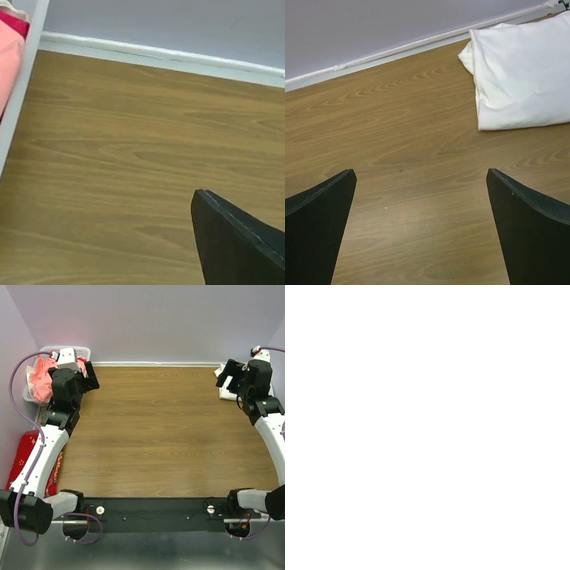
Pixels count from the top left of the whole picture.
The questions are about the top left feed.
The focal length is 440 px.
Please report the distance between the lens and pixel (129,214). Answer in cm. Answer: 48.9 centimeters
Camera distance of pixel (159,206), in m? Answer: 0.502 meters
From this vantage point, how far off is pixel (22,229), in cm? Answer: 45.3 centimeters
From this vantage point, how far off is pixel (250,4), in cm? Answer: 56.0 centimeters
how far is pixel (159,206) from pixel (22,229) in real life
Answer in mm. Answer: 154 millimeters
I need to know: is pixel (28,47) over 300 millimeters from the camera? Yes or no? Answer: yes
